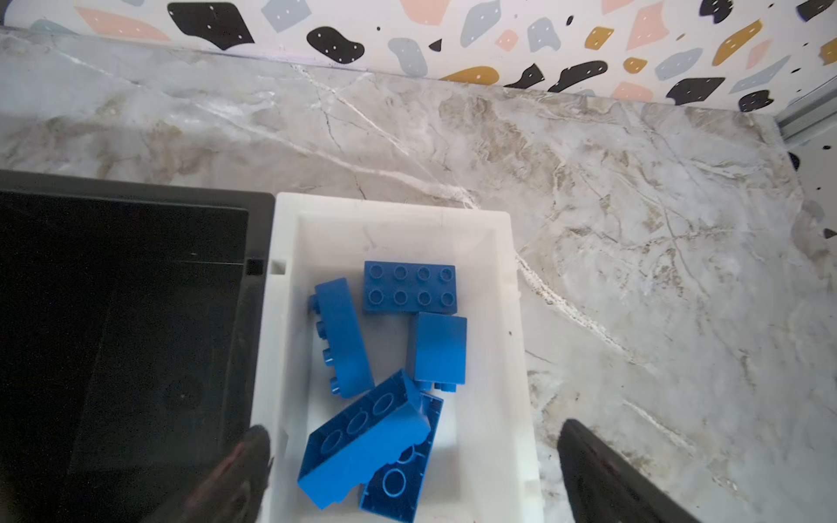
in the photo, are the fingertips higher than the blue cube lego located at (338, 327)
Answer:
No.
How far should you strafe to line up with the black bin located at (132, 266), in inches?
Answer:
That's 7.0 inches left.
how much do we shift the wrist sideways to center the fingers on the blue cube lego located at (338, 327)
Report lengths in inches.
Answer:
About 1.6 inches left.
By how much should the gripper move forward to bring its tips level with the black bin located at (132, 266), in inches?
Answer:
Around 4.3 inches forward.
